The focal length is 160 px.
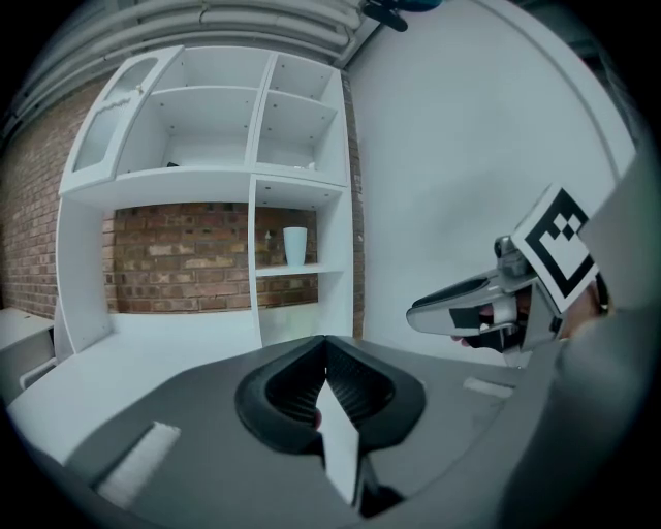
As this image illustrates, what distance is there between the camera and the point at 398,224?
0.692m

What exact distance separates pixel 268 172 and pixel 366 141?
0.795 m

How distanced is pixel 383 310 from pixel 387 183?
0.670 metres

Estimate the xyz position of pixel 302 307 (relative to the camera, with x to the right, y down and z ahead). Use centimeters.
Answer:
(-11.9, 19.6, 65.4)

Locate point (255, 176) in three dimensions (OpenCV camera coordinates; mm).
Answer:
(-189, -221, 348)

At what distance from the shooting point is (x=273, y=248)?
2.226ft

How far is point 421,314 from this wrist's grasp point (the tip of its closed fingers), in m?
0.087

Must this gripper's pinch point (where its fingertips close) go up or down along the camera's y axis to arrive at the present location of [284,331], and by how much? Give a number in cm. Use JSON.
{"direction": "down", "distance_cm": 20.2}

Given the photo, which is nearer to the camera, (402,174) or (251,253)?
(251,253)

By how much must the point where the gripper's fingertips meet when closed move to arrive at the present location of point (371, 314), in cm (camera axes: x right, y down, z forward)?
(24.1, 26.0, 77.5)

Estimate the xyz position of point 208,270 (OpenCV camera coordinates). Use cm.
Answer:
(-50.9, 3.4, 55.7)

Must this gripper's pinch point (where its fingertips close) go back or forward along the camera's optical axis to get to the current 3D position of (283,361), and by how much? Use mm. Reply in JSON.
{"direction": "back", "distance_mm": 39}

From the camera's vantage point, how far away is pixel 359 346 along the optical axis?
87 millimetres

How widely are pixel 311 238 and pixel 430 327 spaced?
68.0cm

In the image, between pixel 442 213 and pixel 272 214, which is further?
pixel 272 214

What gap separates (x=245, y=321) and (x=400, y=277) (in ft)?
2.305

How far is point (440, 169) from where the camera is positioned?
0.475 m

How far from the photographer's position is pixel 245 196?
495 millimetres

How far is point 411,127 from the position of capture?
1.765 ft

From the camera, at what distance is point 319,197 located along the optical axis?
51.5cm

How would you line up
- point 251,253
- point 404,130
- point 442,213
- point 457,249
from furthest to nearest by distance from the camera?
point 404,130 > point 442,213 > point 457,249 > point 251,253

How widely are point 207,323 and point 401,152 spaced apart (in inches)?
44.32

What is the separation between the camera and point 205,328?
0.478 meters

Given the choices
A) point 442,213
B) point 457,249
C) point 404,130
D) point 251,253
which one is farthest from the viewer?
point 404,130

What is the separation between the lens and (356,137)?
0.879m

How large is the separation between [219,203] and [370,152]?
85.1 centimetres

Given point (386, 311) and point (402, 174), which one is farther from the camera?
point (386, 311)
